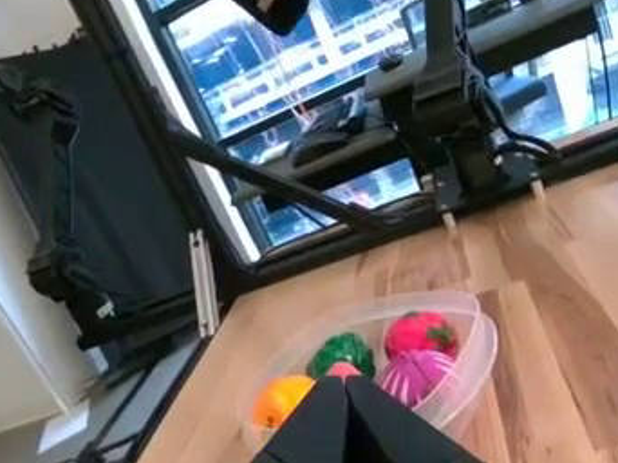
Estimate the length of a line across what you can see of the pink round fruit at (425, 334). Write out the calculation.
Real size ~ 5.0 cm
Edge pixels: (385, 336), (455, 333)
Apparent size = sqrt((455 - 385)**2 + (336 - 333)**2) = 70 px
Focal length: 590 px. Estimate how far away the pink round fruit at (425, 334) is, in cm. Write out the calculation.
Distance from the camera = focal length * real size / apparent size = 590 * 5.0 / 70 = 42.1 cm
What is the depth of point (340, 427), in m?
0.082
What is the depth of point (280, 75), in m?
3.474
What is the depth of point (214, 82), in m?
3.594
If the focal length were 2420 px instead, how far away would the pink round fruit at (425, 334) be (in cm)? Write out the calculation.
Distance from the camera = focal length * real size / apparent size = 2420 * 5.0 / 70 = 172.9 cm
